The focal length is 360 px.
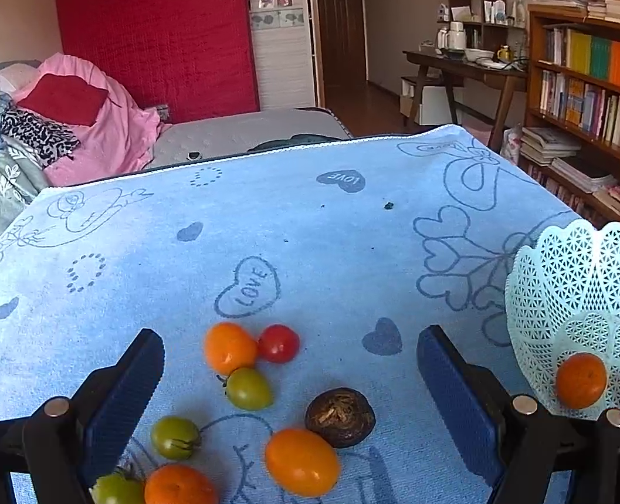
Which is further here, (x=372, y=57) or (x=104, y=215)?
(x=372, y=57)

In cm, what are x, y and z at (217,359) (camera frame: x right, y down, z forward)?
(-6.2, 7.3, 23.2)

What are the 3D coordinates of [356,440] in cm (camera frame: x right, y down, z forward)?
(2.8, 11.1, 19.0)

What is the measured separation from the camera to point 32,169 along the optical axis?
2.820 feet

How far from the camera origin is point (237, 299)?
1.016ft

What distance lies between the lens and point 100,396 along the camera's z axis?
7.4cm

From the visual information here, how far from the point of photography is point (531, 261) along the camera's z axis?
0.246m

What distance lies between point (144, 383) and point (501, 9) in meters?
2.426

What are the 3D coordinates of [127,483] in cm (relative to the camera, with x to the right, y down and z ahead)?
(-9.9, 13.2, 15.3)

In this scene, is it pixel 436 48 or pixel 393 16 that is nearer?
pixel 436 48

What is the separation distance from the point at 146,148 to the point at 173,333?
1.794 m

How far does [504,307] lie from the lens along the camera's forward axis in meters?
0.276

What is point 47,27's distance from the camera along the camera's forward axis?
2.063m

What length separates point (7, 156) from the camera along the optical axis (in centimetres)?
79.9

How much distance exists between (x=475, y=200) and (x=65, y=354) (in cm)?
47.3

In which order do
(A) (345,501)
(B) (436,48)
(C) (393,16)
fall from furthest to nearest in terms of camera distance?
1. (C) (393,16)
2. (B) (436,48)
3. (A) (345,501)

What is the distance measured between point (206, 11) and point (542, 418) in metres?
3.219

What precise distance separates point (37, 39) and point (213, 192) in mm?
3046

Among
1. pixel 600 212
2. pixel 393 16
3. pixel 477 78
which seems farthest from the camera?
pixel 393 16

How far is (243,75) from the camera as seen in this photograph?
2.762 m

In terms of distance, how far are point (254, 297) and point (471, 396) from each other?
248mm

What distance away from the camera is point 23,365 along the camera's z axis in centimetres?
23.0

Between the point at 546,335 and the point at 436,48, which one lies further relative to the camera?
the point at 436,48
